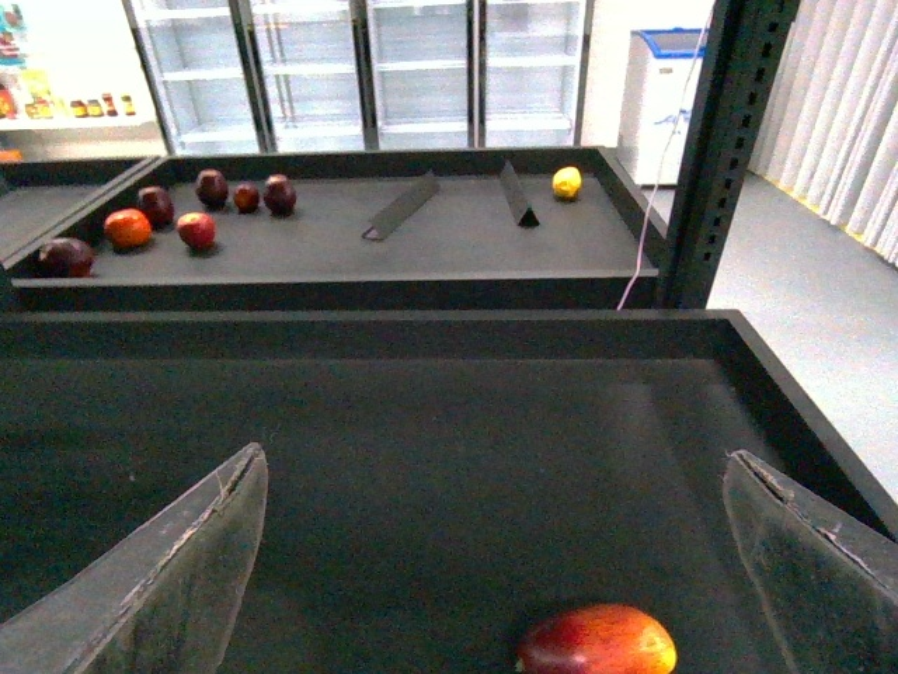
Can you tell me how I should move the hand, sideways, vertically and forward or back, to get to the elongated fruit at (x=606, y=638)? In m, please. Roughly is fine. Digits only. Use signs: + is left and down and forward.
[-0.11, +0.33, +0.18]

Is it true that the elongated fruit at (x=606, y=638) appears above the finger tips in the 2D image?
no

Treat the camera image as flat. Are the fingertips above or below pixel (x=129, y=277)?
below

